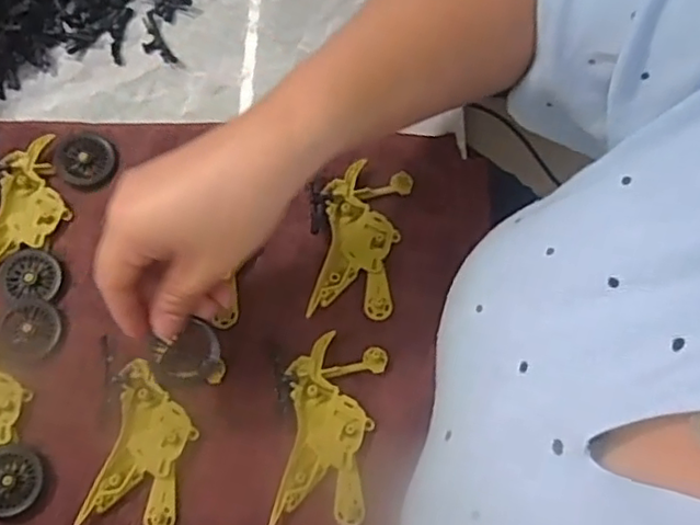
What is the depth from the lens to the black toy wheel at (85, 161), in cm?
43.4
